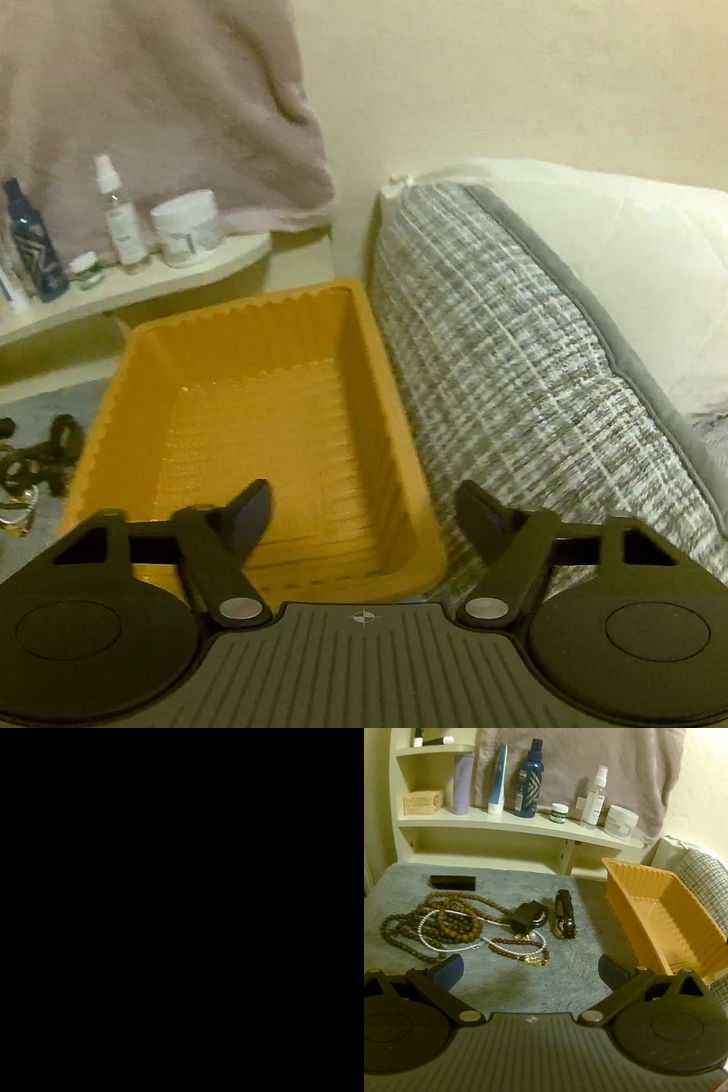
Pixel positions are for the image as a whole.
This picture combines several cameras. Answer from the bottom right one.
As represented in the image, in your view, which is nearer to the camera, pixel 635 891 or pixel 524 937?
pixel 524 937

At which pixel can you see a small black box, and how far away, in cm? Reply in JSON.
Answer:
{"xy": [453, 882], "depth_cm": 29.6}

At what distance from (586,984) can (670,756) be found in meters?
0.47

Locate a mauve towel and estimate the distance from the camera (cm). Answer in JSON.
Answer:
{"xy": [579, 764], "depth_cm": 31.8}

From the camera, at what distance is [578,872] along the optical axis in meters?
0.42

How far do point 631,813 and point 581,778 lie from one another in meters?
0.12

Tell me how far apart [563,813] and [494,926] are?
0.23 meters

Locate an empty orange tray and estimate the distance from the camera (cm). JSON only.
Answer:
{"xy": [668, 924], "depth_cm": 36.3}

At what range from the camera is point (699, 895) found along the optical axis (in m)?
0.34

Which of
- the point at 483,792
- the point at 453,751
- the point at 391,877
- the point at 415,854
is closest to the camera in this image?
the point at 453,751

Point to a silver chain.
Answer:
(453,948)

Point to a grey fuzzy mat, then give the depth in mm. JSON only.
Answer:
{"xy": [495, 980], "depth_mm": 214}

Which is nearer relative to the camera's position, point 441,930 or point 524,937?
point 441,930

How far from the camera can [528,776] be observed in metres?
0.30

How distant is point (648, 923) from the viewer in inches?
13.80

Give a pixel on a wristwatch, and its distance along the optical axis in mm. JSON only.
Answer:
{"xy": [564, 914], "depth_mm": 279}

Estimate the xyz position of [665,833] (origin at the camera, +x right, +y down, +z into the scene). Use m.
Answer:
(0.335, -0.209, 0.487)

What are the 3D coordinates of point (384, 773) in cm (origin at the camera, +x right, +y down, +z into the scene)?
(-33.4, -28.9, 26.7)

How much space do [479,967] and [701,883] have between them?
0.43 metres

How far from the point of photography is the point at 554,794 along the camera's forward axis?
0.36 metres

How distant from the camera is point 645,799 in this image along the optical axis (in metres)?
0.37

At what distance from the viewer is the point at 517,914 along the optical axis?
248 mm

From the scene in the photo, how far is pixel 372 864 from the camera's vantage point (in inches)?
15.27
